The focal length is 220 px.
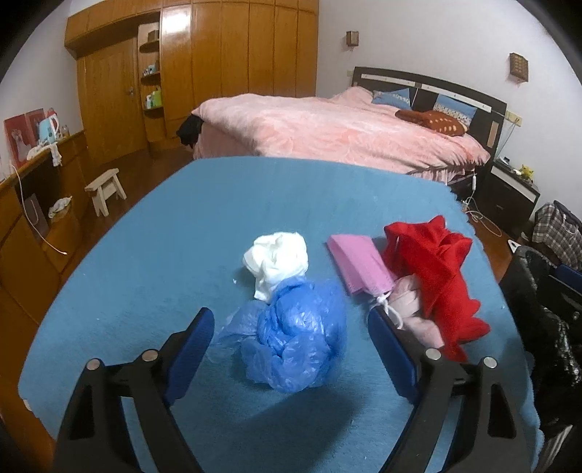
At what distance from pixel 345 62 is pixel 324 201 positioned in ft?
10.507

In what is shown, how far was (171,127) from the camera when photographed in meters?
2.246

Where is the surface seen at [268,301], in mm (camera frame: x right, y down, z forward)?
(-17, 40, 164)

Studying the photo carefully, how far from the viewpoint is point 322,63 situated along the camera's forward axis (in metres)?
2.525

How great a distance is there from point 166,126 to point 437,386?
123.56 inches

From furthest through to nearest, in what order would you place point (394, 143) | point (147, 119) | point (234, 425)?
point (147, 119) > point (394, 143) > point (234, 425)

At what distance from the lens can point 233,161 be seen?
1.452 ft

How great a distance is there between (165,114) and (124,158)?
36.23 inches

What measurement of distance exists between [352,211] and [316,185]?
8.8 cm

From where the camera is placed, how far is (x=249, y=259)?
0.174 metres

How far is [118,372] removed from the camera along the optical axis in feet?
0.178

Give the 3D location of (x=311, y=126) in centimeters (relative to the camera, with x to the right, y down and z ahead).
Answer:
(6.1, -36.9, 60.2)

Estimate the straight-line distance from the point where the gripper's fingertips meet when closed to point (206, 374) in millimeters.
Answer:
84

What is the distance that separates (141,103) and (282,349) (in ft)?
11.542

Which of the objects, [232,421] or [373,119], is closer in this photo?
[232,421]

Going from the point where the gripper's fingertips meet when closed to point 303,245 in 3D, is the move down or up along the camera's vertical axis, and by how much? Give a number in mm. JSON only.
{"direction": "up", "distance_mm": 37}

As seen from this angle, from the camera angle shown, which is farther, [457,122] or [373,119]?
[457,122]

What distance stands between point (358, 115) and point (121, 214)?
168.5 cm

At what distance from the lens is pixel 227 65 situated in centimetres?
207.2

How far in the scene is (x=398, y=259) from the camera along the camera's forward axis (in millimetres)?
195

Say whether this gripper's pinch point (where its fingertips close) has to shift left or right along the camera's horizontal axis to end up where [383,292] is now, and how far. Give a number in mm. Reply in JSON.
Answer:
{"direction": "right", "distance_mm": 75}

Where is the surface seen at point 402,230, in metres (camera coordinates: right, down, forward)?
(0.112, -0.017, 0.204)

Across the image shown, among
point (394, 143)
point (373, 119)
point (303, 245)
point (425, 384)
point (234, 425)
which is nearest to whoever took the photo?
point (425, 384)

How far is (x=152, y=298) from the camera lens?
0.597 ft

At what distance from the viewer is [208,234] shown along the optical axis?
0.843 feet

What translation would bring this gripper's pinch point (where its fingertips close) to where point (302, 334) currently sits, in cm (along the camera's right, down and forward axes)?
(0.7, 1.7, -0.4)

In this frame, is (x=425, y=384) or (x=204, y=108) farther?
(x=204, y=108)
